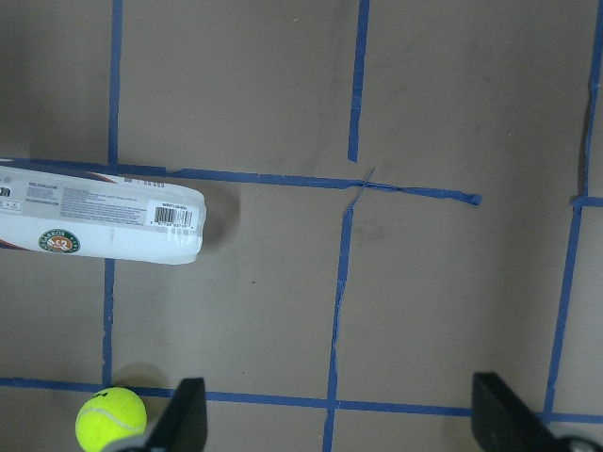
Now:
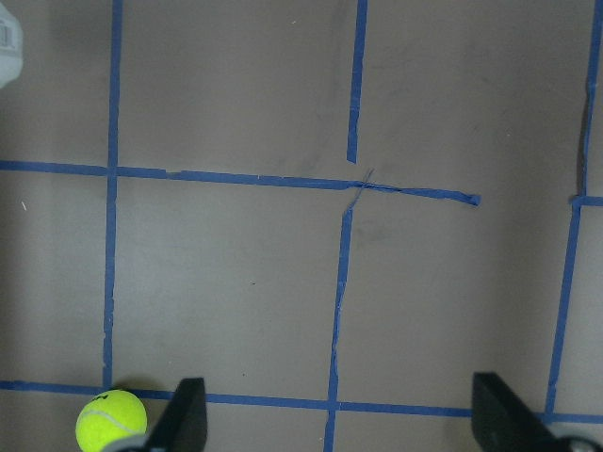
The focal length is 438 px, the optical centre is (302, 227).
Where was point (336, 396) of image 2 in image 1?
[335, 395]
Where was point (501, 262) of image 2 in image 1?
[502, 262]
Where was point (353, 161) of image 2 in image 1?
[354, 160]
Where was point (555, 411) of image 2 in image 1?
[554, 411]
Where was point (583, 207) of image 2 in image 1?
[584, 208]
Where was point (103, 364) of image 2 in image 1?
[102, 362]
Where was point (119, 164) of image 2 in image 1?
[118, 162]
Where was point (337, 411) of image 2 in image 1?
[336, 410]
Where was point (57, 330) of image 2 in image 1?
[56, 327]
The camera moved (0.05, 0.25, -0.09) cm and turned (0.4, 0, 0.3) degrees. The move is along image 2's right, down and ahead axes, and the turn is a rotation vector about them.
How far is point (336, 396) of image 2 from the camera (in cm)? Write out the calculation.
In image 1: (335, 395)
Lens distortion: small
Corrected for the turn = (335, 395) rotated by (-0.4, 0, -0.3) degrees = (336, 398)
Parallax in y = 398 - 396 = 2 px, too small to triangulate
Depth ≈ 47.7 cm
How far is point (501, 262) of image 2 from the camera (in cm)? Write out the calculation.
In image 1: (502, 262)
Lens distortion: small
Corrected for the turn = (502, 262) rotated by (-0.4, 0, -0.3) degrees = (502, 264)
Parallax in y = 264 - 262 = 2 px, too small to triangulate
Depth ≈ 46.0 cm
